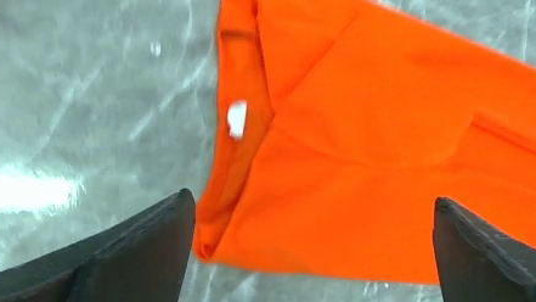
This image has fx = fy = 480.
How close are the fingertips to the orange cloth at (379, 112), distance-wise? Round it.
Answer: 26 cm
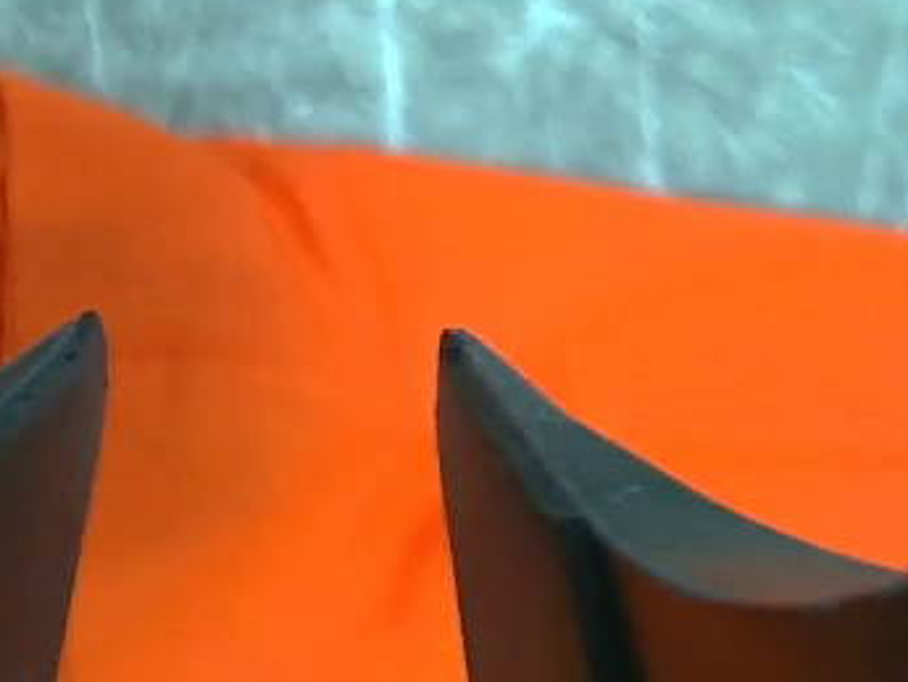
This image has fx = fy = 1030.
How close are the fingertips to the orange cloth at (867, 388), distance-wise? Round it.
Answer: 39 cm
